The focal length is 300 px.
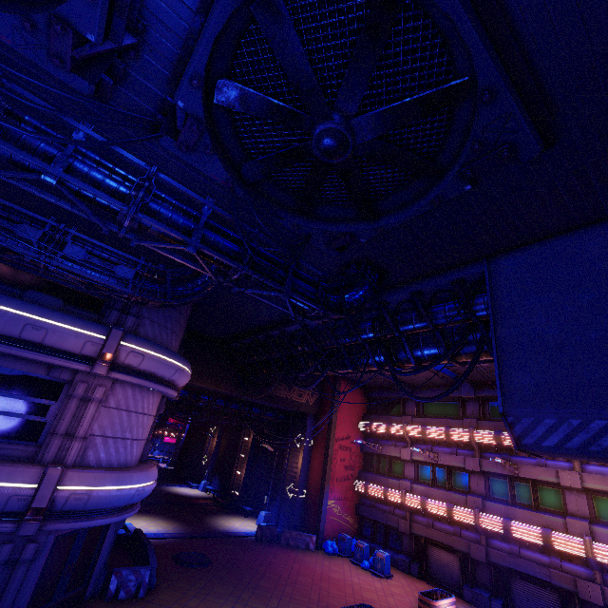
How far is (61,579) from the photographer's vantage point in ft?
34.3

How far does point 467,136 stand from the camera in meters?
5.23

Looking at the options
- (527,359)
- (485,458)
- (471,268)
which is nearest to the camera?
(527,359)

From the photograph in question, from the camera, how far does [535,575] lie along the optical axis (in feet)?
52.4

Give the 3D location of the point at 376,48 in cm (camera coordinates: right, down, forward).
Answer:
(104, -365, 435)

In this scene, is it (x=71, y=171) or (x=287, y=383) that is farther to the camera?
(x=287, y=383)

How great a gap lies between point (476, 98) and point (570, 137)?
268 centimetres

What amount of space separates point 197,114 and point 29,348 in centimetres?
977

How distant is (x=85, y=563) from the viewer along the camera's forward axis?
1151 cm

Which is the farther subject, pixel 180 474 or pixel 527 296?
pixel 180 474

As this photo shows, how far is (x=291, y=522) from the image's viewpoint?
23.8 metres

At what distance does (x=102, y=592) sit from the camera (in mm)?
12242

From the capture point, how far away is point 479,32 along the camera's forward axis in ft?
12.3

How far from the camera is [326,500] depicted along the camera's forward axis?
23.4 metres

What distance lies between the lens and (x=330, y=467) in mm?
24312

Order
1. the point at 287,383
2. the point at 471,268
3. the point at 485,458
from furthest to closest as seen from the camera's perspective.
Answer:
the point at 287,383, the point at 485,458, the point at 471,268

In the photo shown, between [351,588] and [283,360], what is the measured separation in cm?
1291

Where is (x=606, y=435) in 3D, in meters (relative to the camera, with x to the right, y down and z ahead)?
(6.22, 2.70, 6.25)

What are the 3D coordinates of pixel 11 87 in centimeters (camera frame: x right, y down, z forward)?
(-485, -359, 505)

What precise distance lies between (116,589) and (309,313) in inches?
544

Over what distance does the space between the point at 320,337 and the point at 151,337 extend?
26.2ft

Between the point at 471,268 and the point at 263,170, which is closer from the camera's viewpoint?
the point at 263,170

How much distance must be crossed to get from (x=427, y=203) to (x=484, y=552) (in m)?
21.8
